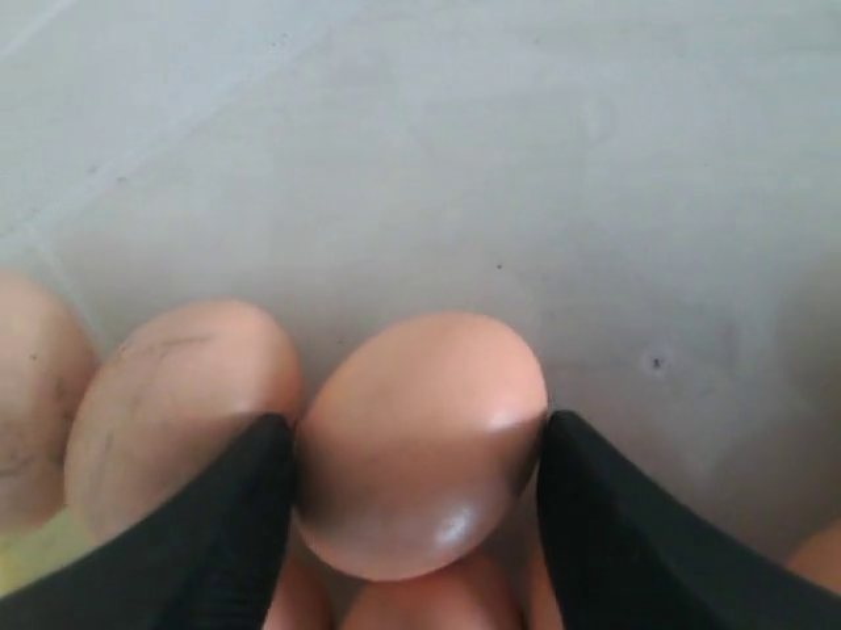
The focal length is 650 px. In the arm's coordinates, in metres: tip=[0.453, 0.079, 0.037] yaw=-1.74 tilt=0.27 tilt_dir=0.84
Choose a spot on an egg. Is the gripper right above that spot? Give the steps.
Egg: pixel (422, 448)
Spot straight below the gripper: (415, 460)
Offset right in the picture ≈ 0.005 m
Offset up in the picture ≈ 0.009 m
Picture right, in the arm's axes = (cos(yaw), sin(yaw)) = (cos(-1.74), sin(-1.74)) = (-0.168, -0.986)
Picture up, in the arm's axes = (-sin(yaw), cos(yaw)) = (0.986, -0.168)
Move = offset right × picture right + offset up × picture up = 0.005 × (-0.168, -0.986) + 0.009 × (0.986, -0.168) = (0.008, -0.006) m
Target = tip + move = (0.453, 0.079) + (0.008, -0.006) = (0.461, 0.073) m
Length of the move = √(0.008² + (-0.006)²) = 0.010 m
Lined up (within 0.02 m)? 0.010 < 0.02, so yes
